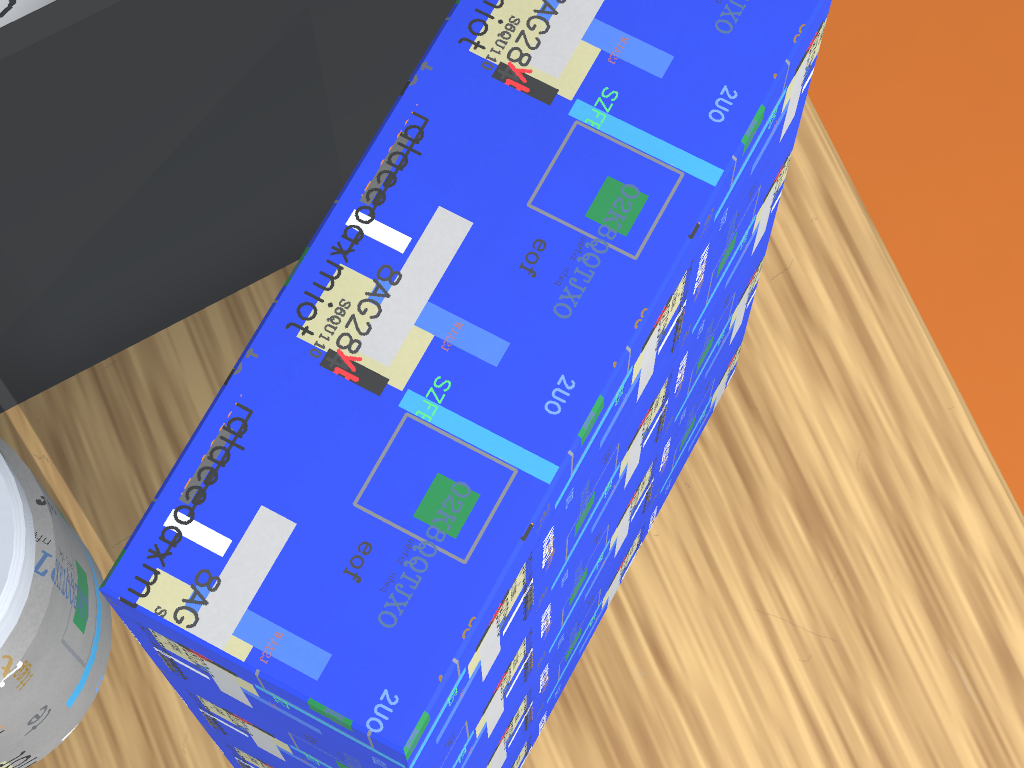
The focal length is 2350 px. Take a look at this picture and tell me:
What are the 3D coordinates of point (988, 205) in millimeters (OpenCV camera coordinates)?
(263, -99, 1296)

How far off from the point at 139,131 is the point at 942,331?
81.7 cm

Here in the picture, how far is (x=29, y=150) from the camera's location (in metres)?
0.502

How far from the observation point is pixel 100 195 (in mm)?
538

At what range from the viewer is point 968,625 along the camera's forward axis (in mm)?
599

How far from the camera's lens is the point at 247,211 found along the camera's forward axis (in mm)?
587

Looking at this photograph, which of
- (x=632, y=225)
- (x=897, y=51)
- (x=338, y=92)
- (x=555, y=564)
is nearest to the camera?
(x=632, y=225)

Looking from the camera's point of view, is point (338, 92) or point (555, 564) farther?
point (338, 92)

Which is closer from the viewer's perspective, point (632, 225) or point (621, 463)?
point (632, 225)

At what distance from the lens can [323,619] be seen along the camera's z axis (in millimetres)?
376

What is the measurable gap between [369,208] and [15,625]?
166mm

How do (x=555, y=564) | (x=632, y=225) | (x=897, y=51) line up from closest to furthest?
(x=632, y=225) → (x=555, y=564) → (x=897, y=51)

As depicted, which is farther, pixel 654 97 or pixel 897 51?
pixel 897 51

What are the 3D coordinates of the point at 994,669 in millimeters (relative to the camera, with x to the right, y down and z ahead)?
(123, 73, 596)

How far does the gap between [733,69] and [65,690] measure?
24.8 cm

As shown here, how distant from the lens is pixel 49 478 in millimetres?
613

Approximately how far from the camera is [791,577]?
604 millimetres

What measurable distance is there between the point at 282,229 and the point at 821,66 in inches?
30.10

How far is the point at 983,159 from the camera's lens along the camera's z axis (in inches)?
51.36

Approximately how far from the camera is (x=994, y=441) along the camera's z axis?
4.112ft

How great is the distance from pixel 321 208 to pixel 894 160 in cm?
74.7

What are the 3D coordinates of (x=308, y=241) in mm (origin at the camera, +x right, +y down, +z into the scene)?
(-54, -38, 624)

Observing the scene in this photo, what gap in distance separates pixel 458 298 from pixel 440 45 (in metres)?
0.047
